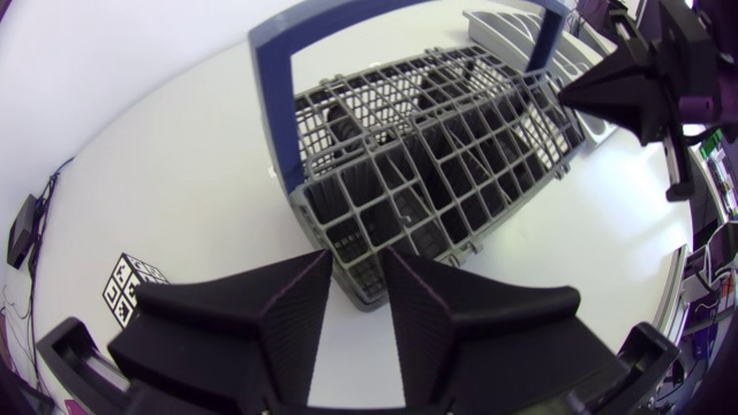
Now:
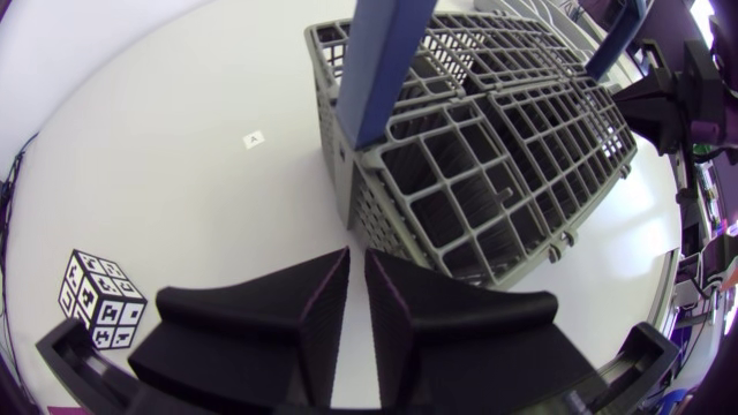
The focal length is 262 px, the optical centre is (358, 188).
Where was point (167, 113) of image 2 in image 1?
[202, 148]
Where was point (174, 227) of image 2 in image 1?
[211, 239]
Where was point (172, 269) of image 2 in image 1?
[208, 272]
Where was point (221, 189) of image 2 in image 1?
[250, 209]
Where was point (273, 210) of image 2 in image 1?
[292, 225]
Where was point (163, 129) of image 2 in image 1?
[199, 161]
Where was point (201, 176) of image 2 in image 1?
[233, 200]
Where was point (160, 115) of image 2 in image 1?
[196, 150]
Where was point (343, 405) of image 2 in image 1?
[343, 386]
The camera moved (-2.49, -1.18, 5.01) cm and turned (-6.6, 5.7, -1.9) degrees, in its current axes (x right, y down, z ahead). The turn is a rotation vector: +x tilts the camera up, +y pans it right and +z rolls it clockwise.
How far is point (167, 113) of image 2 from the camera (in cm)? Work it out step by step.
In image 1: (202, 148)
Lens distortion: too large to triangulate
Estimated depth ~ 23.0 cm
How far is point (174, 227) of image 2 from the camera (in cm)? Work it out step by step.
In image 1: (211, 239)
Lens distortion: too large to triangulate
Estimated depth ~ 18.5 cm
